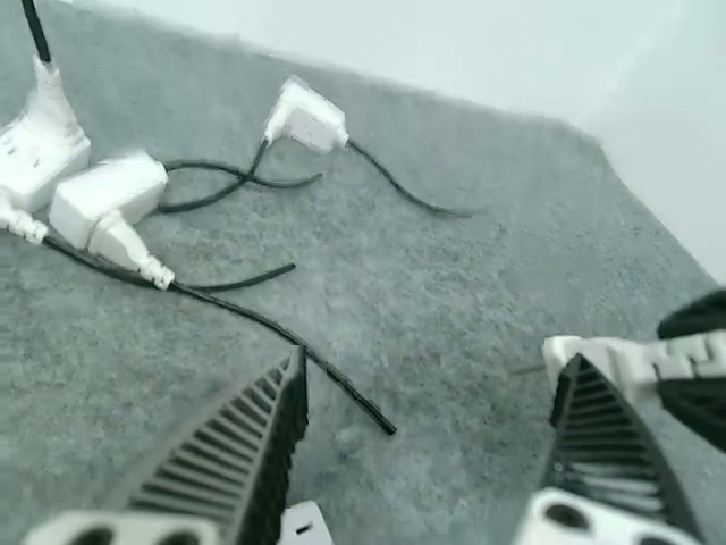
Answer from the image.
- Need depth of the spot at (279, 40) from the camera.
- It's roughly 45.7 centimeters from the lens.
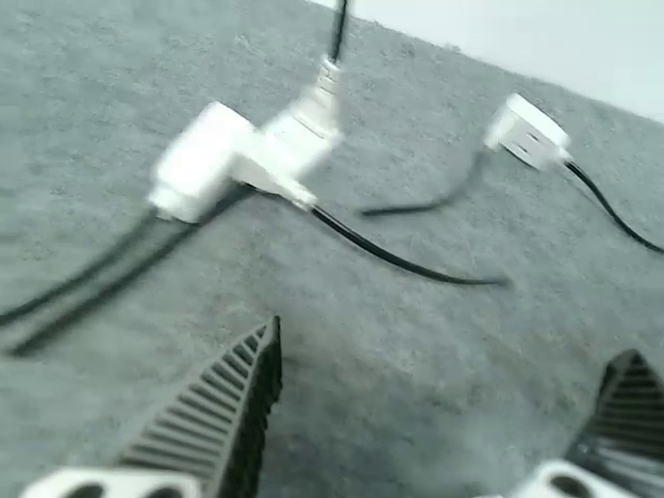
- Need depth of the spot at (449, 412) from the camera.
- It's roughly 20.2 centimeters from the lens.
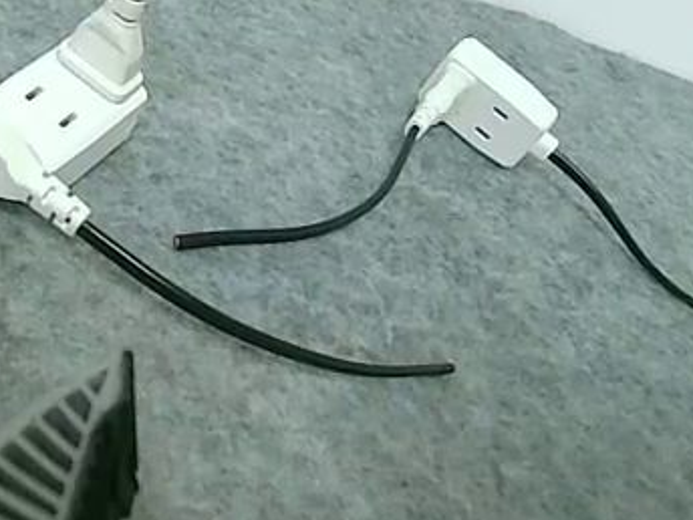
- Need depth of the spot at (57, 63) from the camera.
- It's roughly 24.7 centimeters from the lens.
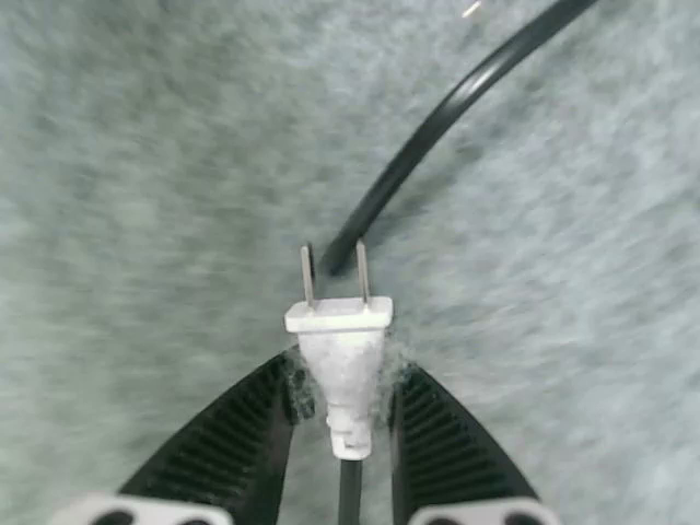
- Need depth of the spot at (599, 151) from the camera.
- It's roughly 10.9 centimeters from the lens.
